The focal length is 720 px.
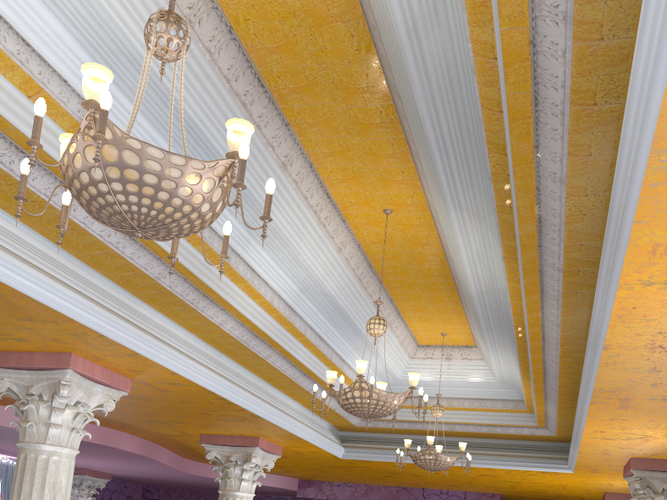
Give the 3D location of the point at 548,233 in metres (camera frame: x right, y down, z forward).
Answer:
(1.43, -0.10, 5.01)

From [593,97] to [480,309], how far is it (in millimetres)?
4875

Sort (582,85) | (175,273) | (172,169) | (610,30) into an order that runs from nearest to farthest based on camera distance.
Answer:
(172,169)
(610,30)
(582,85)
(175,273)

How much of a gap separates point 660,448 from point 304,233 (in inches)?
205

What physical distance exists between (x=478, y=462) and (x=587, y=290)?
6.97 m

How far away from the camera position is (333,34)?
5.24 m

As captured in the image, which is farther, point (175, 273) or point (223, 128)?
point (175, 273)

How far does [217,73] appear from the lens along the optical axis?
5371 mm

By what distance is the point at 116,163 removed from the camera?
2914 mm

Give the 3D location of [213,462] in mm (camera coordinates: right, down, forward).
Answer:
(-2676, 4612, 15532)

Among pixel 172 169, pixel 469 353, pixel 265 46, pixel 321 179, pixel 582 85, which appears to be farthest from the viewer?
pixel 469 353

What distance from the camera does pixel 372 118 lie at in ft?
19.9

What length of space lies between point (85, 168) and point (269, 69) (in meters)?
2.88

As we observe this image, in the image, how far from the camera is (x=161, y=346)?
6.90m

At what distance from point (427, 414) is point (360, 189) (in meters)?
5.99

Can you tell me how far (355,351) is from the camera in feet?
33.8

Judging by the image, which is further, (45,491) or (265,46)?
(45,491)

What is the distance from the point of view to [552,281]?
571cm

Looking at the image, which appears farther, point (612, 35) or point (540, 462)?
point (540, 462)

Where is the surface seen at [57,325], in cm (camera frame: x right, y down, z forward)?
(-229, 61, 607)

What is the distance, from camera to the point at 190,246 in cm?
646

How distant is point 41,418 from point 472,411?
707cm

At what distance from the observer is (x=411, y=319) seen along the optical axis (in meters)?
10.4
